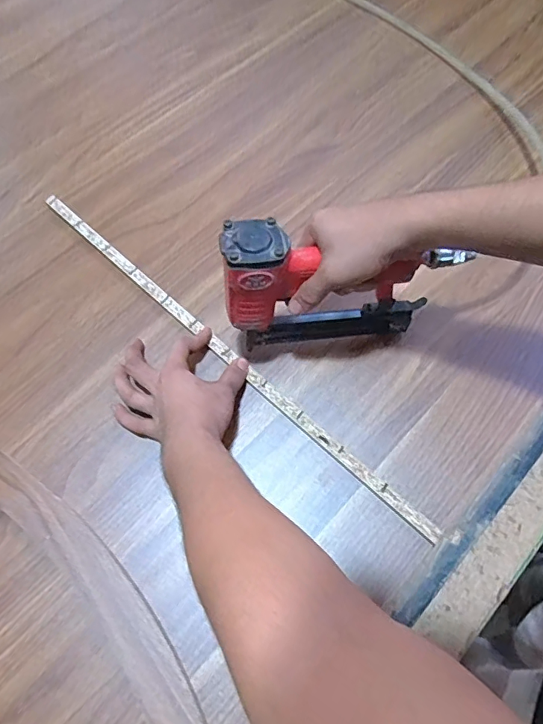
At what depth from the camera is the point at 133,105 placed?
2.520 ft

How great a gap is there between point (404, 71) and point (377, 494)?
2.273 ft

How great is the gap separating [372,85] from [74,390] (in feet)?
2.190

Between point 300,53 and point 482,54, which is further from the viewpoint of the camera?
point 482,54

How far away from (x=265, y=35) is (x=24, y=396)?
0.721m

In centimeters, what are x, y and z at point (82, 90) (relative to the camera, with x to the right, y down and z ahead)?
(-30.0, -43.2, 76.9)

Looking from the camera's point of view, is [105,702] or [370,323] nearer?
[105,702]

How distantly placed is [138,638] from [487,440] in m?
0.420

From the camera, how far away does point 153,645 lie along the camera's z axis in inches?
17.99

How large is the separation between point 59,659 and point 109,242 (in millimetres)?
483

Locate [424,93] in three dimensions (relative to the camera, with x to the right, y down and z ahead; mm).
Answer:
(248, -438, 788)

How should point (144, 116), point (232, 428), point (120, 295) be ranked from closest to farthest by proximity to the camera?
point (232, 428)
point (120, 295)
point (144, 116)

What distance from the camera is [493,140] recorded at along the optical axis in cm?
73.7

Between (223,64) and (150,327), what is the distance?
1.632 ft

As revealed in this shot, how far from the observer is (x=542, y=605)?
0.570 m

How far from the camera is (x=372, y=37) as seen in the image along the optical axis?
0.828 m

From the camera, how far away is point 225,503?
33.0 centimetres

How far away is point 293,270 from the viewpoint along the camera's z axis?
0.458 m

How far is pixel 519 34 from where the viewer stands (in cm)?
90.9

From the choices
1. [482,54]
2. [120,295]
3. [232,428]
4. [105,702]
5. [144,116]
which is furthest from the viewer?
[482,54]

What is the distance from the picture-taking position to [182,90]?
78.4cm

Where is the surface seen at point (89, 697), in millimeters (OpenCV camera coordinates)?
(-166, 308, 444)
